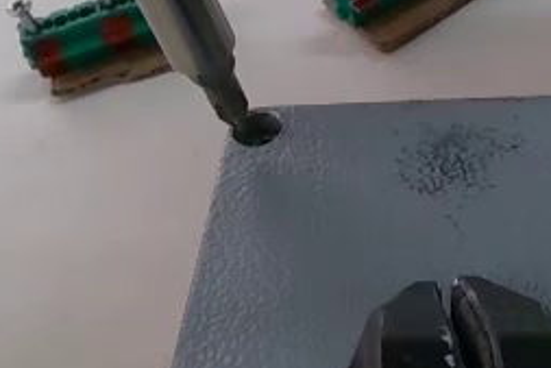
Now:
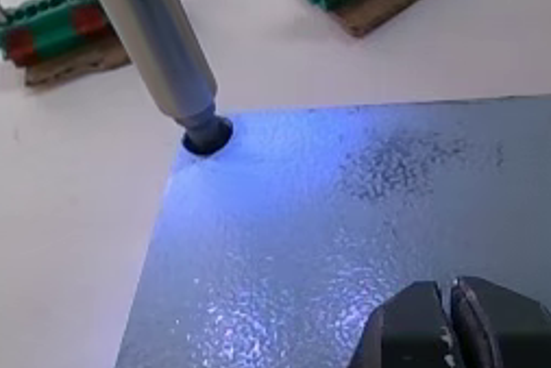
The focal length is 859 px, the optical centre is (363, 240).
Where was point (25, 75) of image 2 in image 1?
[51, 84]
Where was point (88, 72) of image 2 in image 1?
[115, 83]
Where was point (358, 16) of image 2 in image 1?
[386, 32]
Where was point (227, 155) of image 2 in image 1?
[279, 147]
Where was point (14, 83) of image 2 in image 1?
[40, 92]
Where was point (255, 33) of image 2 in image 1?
[284, 48]
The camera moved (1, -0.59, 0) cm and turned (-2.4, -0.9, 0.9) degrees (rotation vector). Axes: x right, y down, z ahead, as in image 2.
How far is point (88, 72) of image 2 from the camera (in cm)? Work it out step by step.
Same point in image 1: (115, 83)
Lens distortion: small
Without the rotation = (115, 83) rotated by (2.4, 0.9, -0.9) degrees = (125, 50)
Disparity in x = 125 − 88 = 37 px
Pixels from centre = 125 − 363 = -238 px
Depth = (focal length × move right − pixels from centre × move ahead) / disparity = (859 × 1 − (-238) × 0) / 37 = (859 − 0) / 37 = 859 / 37 = 23.2 cm
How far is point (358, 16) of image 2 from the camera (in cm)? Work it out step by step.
Same point in image 1: (386, 32)
Lens distortion: small
Without the rotation = (386, 32) rotated by (2.4, 0.9, -0.9) degrees = (396, -7)
Disparity in x = 396 − 358 = 38 px
Pixels from centre = 396 − 363 = 33 px
Depth = (focal length × move right − pixels from centre × move ahead) / disparity = (859 × 1 − 33 × 0) / 38 = (859 − 0) / 38 = 859 / 38 = 22.6 cm
